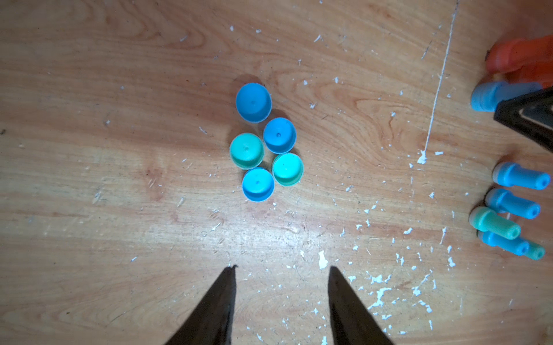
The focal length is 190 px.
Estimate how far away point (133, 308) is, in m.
0.164
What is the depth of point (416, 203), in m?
0.208
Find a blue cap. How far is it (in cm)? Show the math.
Location: (254, 102)
Endpoints: (236, 103), (272, 103)
Size in the image = 272 - 236 = 36 px
Real size ≈ 2.7 cm
Depth = focal length × real size / size in the image = 190 × 2.7 / 36 = 14.2 cm
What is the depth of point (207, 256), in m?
0.168
